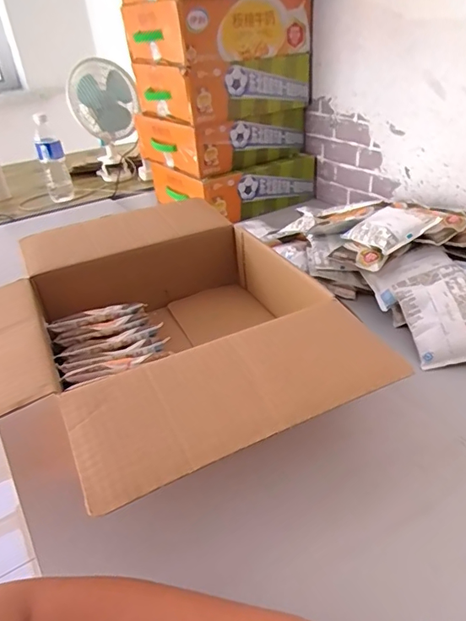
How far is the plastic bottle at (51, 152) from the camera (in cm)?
135.4
